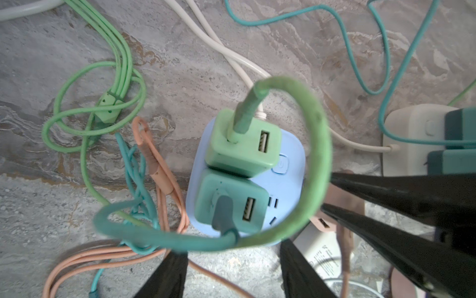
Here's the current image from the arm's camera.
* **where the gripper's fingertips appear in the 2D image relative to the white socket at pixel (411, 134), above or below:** below
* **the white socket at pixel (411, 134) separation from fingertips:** 221mm
